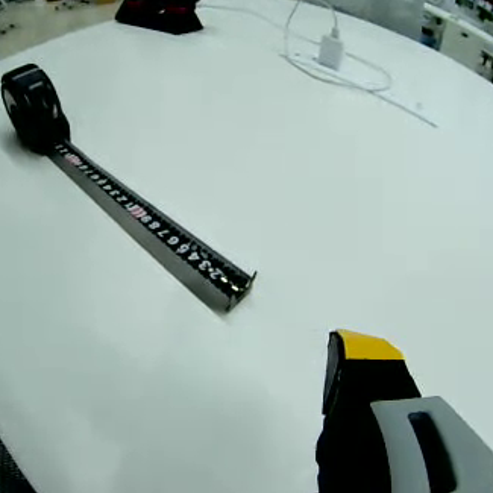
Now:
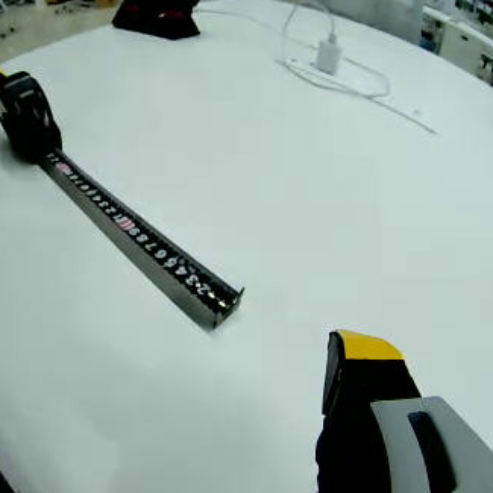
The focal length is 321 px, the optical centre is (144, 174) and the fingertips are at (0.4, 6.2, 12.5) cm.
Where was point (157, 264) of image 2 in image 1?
[169, 250]
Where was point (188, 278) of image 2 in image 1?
[201, 263]
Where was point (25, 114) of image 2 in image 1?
[34, 106]
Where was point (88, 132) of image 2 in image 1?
[96, 124]
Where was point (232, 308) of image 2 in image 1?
[246, 292]
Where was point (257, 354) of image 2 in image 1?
[268, 337]
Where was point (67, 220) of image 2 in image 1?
[76, 209]
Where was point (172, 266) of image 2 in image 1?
[184, 252]
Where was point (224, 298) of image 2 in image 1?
[236, 282]
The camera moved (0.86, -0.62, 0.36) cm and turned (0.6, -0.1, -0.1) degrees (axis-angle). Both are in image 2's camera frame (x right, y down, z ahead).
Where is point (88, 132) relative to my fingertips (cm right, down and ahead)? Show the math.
In image 1: (96, 124)
Lens distortion: small
Corrected for the turn = (96, 124) rotated by (-0.6, 0.1, 0.1) degrees = (97, 127)
Shift in x = 97 - 88 = 9 px, too small to triangulate
Depth by eye ≈ 35.3 cm
Right of the camera = (x - centre x) * depth / focal length = (88 - 144) * 35.3 / 321 = -6.2 cm
Down from the camera = (y - centre y) * depth / focal length = (132 - 174) * 35.3 / 321 = -4.6 cm
From the fingertips = (right, down, depth) - fingertips = (-6.2, -4.6, 35.3) - (0.4, 6.2, 12.5) = (-6.6, -10.8, 22.8) cm
Is that point where the fingertips would close? no
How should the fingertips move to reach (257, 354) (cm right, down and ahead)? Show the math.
In image 1: (268, 337)
Lens distortion: too large to triangulate
Depth by eye ≈ 16.4 cm
Right of the camera ≈ 6.8 cm
Down from the camera ≈ 10.9 cm
From the fingertips = (right, down, depth) - fingertips = (6.8, 10.9, 16.4) - (0.4, 6.2, 12.5) = (6.4, 4.7, 3.9) cm
Is that point where the fingertips would close? no
